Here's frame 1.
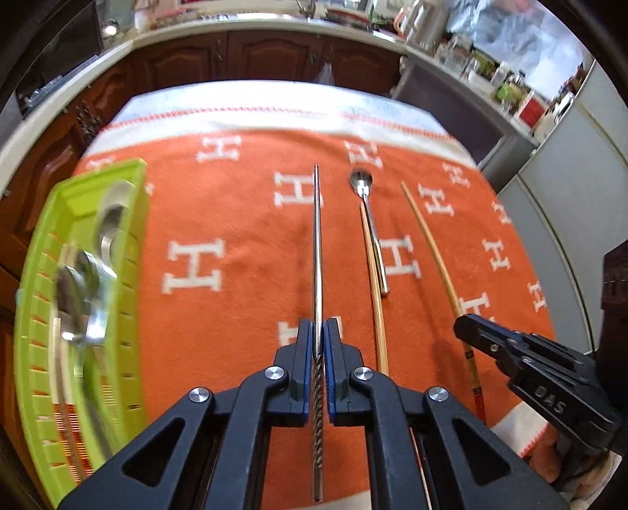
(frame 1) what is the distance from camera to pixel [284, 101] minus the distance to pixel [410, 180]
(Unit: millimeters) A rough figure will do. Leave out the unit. 49
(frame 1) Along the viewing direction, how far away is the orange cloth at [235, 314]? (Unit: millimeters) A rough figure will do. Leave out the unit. 162
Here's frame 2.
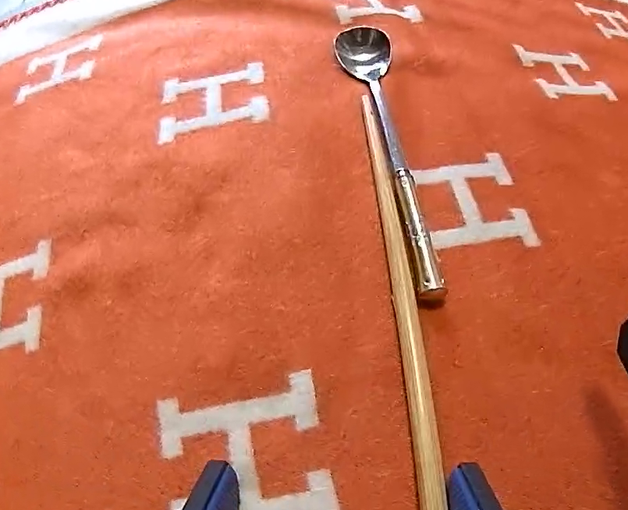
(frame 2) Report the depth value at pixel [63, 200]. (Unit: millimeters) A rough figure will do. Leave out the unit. 173
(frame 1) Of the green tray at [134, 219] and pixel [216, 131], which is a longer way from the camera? pixel [216, 131]
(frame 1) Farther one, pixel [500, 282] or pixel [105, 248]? pixel [500, 282]
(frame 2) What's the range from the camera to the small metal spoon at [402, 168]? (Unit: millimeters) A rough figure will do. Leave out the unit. 168
